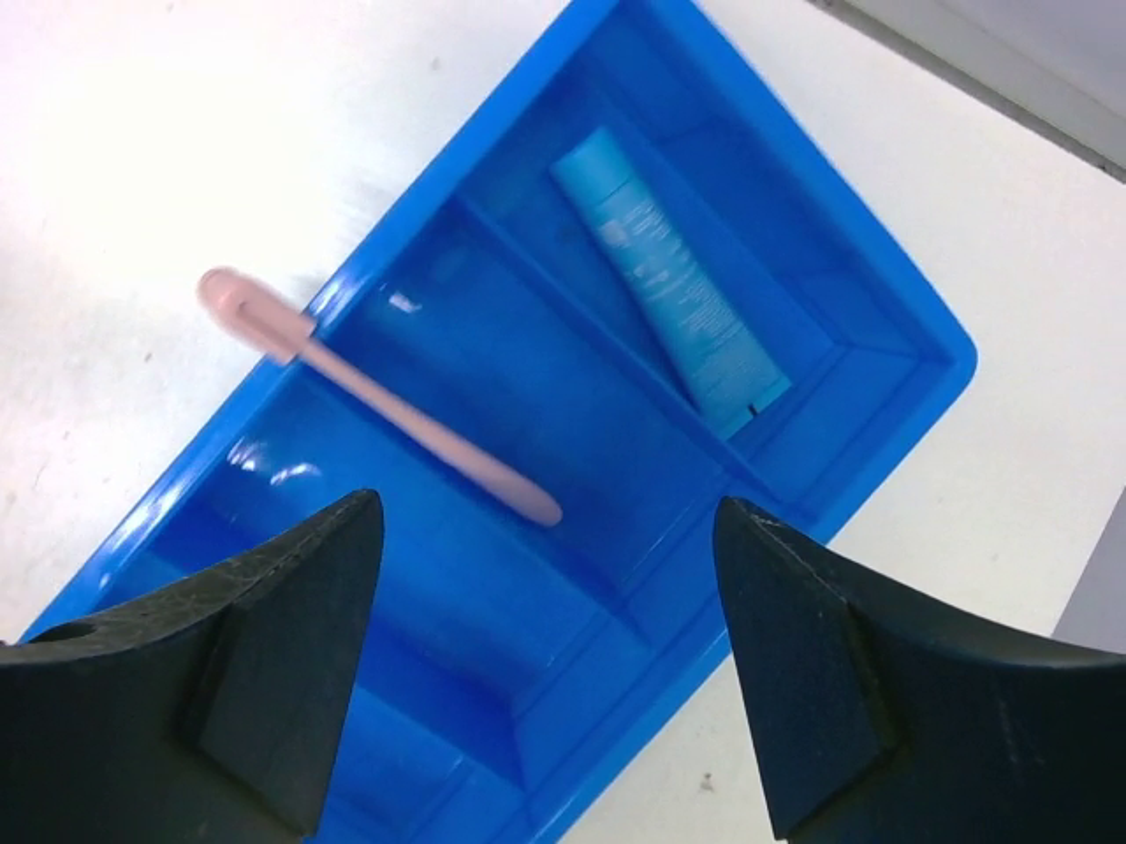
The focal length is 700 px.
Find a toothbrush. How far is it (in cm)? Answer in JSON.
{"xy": [243, 306], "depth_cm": 18.5}
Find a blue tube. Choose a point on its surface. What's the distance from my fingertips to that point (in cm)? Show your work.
Where the fingertips would meet: at (545, 507), depth ≈ 14.9 cm
Blue tube: at (725, 368), depth ≈ 31.3 cm
Forward = object depth − fingertip depth = 31.3 − 14.9 = 16.4 cm
Right of the fingertips ≈ 7.8 cm
Down from the fingertips ≈ -4.2 cm
Distance = √(forward² + right² + down²) = √(16.4² + 7.8² + (-4.2)²) = 18.6 cm
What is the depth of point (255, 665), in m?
0.09
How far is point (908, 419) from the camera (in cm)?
26.5
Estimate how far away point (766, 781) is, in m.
0.11
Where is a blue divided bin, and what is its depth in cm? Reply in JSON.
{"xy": [533, 651], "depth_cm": 33.9}
